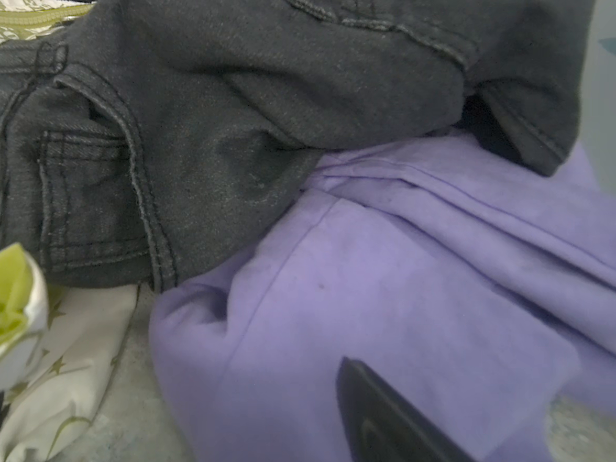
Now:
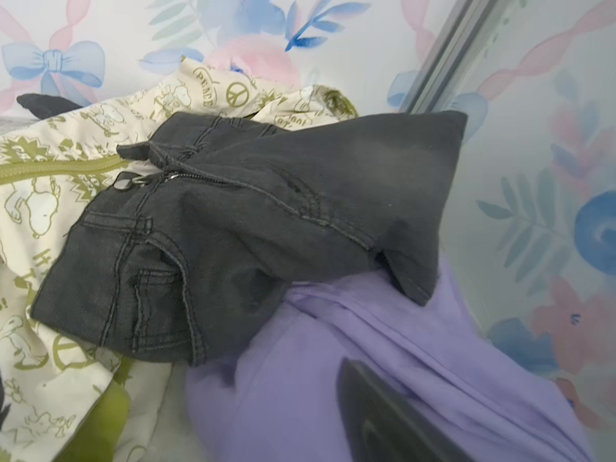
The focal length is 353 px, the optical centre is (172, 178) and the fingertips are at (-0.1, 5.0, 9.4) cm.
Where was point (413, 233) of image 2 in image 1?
[553, 33]
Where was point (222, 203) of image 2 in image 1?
[193, 8]
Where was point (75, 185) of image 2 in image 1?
out of view
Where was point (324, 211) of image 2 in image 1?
[383, 9]
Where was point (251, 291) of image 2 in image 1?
[253, 170]
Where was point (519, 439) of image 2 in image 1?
out of view
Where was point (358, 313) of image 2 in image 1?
[438, 192]
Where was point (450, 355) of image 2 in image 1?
out of view
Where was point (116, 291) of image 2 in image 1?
[3, 170]
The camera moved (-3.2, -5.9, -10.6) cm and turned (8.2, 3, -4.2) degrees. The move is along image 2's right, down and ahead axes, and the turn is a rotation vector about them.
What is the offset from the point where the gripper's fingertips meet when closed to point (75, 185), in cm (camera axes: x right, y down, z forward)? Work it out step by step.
Match in image 1: out of view, so can't triangulate
Depth ≈ 29.4 cm
Right of the camera = (x - centre x) × depth / focal length = (75 - 172) × 29.4 / 353 = -8.1 cm
Down from the camera = (y - centre y) × depth / focal length = (185 - 178) × 29.4 / 353 = 0.6 cm
From the fingertips = (right, down, depth) - fingertips = (-8.1, 0.6, 29.4) - (-0.1, 5.0, 9.4) = (-8.0, -4.4, 20.0) cm
Would the fingertips close on that exact spot? no
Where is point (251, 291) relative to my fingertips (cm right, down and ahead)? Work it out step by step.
Match in image 1: (253, 170)
Lens distortion: small, but non-square pixels can throw off triangulation
Depth ≈ 26.0 cm
Right of the camera ≈ 5.8 cm
Down from the camera ≈ 7.9 cm
From the fingertips = (right, down, depth) - fingertips = (5.8, 7.9, 26.0) - (-0.1, 5.0, 9.4) = (5.9, 2.9, 16.6) cm
Would the fingertips close on that exact spot? no
